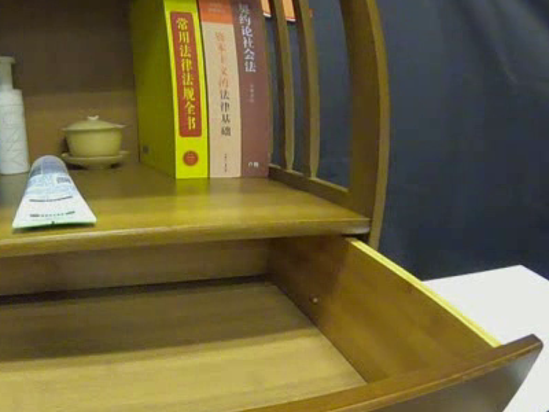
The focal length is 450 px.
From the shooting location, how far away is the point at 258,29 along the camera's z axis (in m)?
0.526

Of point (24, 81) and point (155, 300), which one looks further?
point (24, 81)

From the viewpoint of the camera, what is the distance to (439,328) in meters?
0.294

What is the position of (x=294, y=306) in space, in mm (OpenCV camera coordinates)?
(24, 116, 463)

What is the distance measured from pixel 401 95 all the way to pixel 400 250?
487 mm

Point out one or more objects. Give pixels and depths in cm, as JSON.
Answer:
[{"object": "wooden countertop", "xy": [251, 208], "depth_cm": 40.1}, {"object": "white pump bottle", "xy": [7, 116], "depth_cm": 50.1}, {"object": "wooden drawer", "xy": [59, 393], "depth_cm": 27.0}, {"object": "small lidded ceramic cup", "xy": [95, 139], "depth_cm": 53.4}, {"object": "white tube", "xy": [51, 195], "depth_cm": 31.9}]

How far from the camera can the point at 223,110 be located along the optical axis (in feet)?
1.705

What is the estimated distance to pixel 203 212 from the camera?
37.0 centimetres

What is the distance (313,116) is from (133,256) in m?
0.257

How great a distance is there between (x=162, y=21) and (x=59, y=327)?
405mm

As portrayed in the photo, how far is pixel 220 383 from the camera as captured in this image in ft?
1.054

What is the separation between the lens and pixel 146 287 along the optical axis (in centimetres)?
45.1

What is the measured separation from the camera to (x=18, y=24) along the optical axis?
52.4cm

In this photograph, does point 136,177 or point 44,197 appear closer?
point 44,197

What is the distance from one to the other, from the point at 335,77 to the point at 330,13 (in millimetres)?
195

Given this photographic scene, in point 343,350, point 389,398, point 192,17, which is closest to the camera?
point 389,398

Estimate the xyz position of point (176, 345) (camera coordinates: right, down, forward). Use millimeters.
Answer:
(-80, 136, 360)

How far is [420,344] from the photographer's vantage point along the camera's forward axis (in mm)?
309
